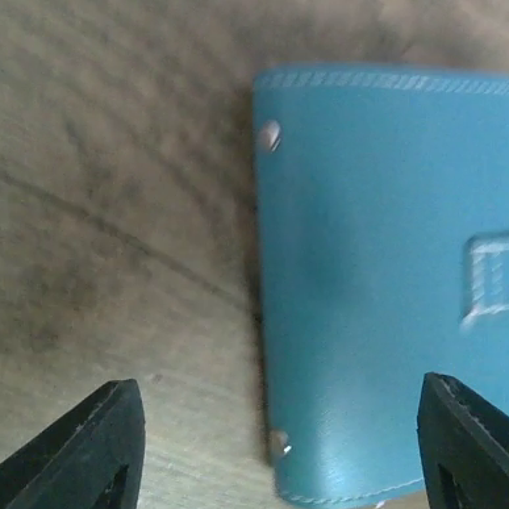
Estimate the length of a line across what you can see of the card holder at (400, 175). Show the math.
True size ≈ 10.4 cm
Edge pixels: (398, 66), (403, 494)
Size in the image = √((403 − 398)² + (494 − 66)²) = 428 px
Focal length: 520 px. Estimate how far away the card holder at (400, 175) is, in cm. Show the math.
Depth = focal length × true size ÷ size in the image = 520 × 10.4 ÷ 428 = 12.6 cm
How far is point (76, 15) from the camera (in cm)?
11.0
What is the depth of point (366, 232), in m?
0.120
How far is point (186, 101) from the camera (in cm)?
12.2
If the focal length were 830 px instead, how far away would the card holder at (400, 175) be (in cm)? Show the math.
Depth = focal length × true size ÷ size in the image = 830 × 10.4 ÷ 428 = 20.2 cm
